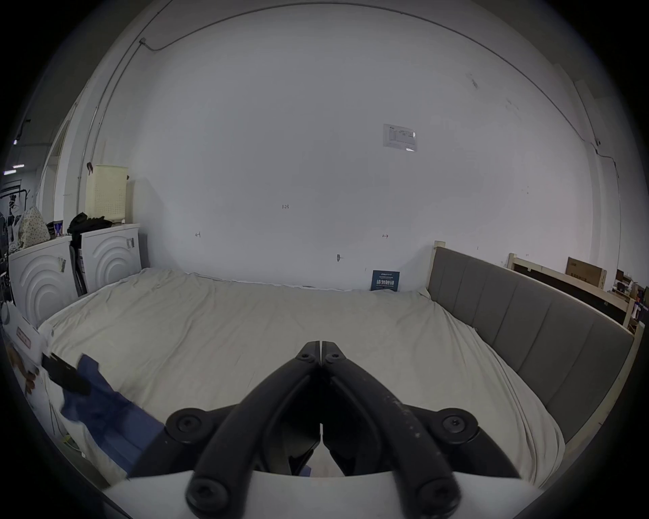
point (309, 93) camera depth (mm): 918
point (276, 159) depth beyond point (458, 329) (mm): 425
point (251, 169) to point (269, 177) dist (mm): 133
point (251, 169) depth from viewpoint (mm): 1044
